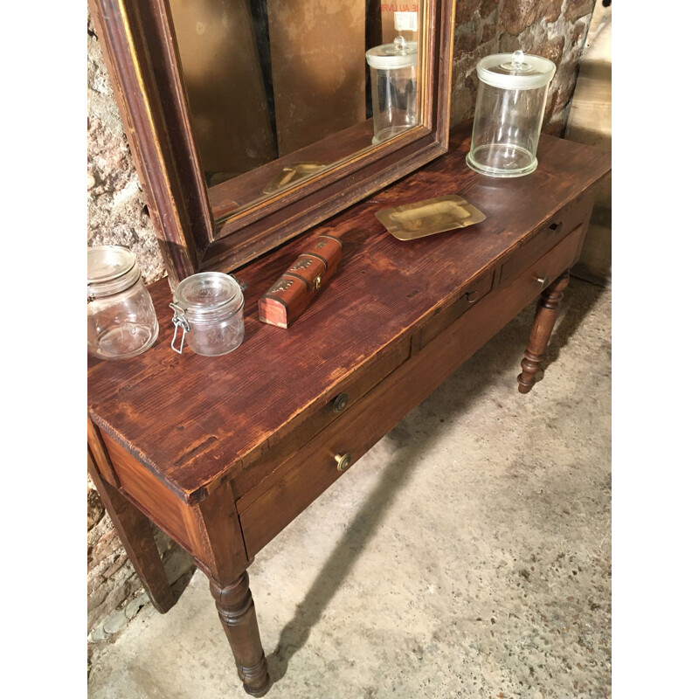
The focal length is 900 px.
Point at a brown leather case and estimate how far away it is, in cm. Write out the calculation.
Location: (301, 282)
Edge pixels: (266, 321), (339, 238)
Span in pixels = √((339 − 266)² + (321 − 238)²) = 111 px
Real span ≈ 17.4 cm
Distance = focal length × real span / span in pixels = 900 × 17.4 / 111 = 141.1 cm
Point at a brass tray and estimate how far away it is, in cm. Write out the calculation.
Location: (429, 217)
Edge pixels: (382, 223), (480, 211)
Span in pixels = √((480 − 382)² + (223 − 211)²) = 99 px
Real span ≈ 17.8 cm
Distance = focal length × real span / span in pixels = 900 × 17.8 / 99 = 161.8 cm
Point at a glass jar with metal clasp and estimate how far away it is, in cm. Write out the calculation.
Location: (118, 305)
Edge pixels: (108, 245), (126, 357)
Span in pixels = √((126 − 108)² + (357 − 245)²) = 113 px
Real span ≈ 17.2 cm
Distance = focal length × real span / span in pixels = 900 × 17.2 / 113 = 137.0 cm
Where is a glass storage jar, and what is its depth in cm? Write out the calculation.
Location: (508, 114)
Edge pixels: (496, 176), (521, 51)
Span in pixels = √((521 − 496)² + (176 − 51)²) = 127 px
Real span ≈ 25.9 cm
Distance = focal length × real span / span in pixels = 900 × 25.9 / 127 = 183.5 cm
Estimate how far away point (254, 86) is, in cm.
143.2
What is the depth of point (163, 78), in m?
1.293
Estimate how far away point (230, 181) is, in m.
1.449
